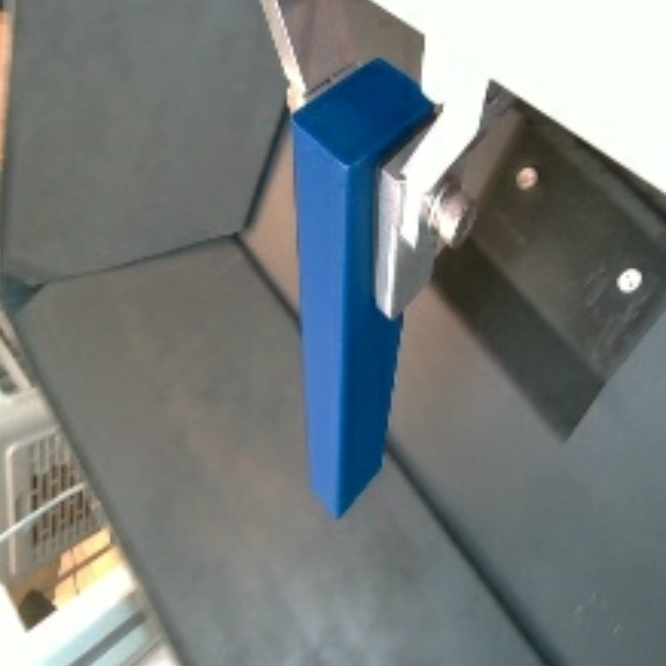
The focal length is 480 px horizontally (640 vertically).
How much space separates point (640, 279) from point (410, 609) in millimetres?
235

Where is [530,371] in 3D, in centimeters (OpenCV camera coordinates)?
(12.3, 1.8, 29.4)

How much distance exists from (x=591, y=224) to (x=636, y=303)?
4.4 centimetres

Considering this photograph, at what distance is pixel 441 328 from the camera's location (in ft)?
1.177

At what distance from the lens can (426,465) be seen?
386 millimetres

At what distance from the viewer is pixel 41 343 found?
456mm

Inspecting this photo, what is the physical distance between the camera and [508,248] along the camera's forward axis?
31.2 centimetres

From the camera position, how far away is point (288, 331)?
1.432 ft

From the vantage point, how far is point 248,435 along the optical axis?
1.351 ft

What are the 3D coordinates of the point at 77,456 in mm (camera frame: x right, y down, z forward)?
(-225, 82, 423)

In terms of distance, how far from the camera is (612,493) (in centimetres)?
30.4

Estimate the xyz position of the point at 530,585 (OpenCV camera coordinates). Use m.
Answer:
(0.147, 0.141, 0.348)

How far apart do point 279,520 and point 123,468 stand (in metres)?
0.143

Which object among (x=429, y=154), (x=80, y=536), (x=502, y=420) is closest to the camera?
(x=429, y=154)

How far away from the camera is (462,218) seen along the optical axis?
0.347 feet

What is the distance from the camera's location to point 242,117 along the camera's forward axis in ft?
1.337

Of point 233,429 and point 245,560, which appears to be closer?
point 245,560

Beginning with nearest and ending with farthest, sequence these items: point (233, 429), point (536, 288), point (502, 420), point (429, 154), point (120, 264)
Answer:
point (429, 154) < point (536, 288) < point (502, 420) < point (233, 429) < point (120, 264)

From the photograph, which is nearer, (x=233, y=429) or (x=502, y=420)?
(x=502, y=420)

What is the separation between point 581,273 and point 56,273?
1.526 feet

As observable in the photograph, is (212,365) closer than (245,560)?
No

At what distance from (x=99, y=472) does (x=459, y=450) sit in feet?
1.007

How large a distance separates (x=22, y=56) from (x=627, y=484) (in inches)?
19.70
